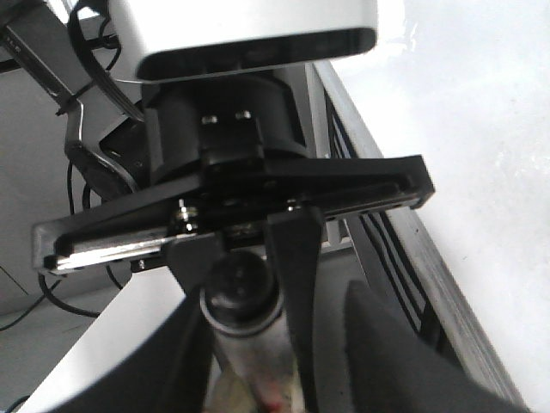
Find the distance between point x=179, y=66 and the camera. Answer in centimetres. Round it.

11 cm

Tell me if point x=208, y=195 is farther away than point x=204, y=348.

yes

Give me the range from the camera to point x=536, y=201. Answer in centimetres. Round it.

24 cm

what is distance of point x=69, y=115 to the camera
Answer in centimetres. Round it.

36 cm

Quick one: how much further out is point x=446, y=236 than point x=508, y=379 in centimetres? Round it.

7 cm

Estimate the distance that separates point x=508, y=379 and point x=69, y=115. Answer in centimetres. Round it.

36 cm

